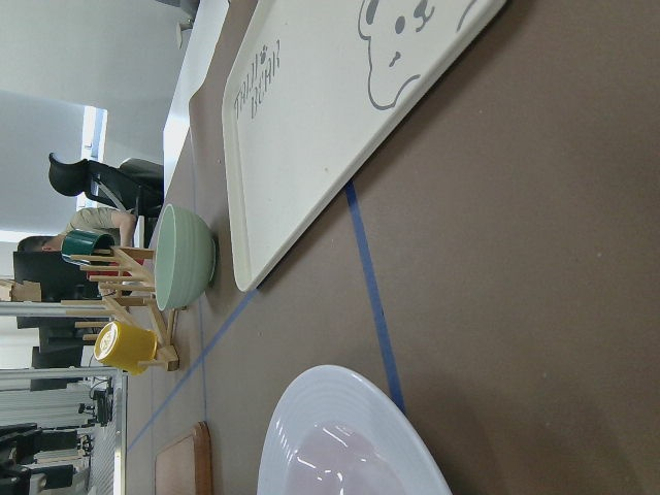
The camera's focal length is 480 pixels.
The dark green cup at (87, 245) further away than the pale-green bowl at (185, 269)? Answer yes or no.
Yes.
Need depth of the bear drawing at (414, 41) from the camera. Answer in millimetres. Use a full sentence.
From where the picture was taken, the bear drawing at (414, 41) is about 263 millimetres away.
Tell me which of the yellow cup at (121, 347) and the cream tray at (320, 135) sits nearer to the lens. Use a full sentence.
Comparing the yellow cup at (121, 347) with the cream tray at (320, 135), the nearer to the camera is the cream tray.
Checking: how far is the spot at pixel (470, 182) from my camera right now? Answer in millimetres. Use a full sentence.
The spot at pixel (470, 182) is at a depth of 221 millimetres.
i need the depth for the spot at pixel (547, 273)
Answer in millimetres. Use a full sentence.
The spot at pixel (547, 273) sits 181 millimetres from the camera.
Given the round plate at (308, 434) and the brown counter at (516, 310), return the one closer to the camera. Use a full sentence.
The nearer to the camera, of the round plate at (308, 434) and the brown counter at (516, 310), is the brown counter.
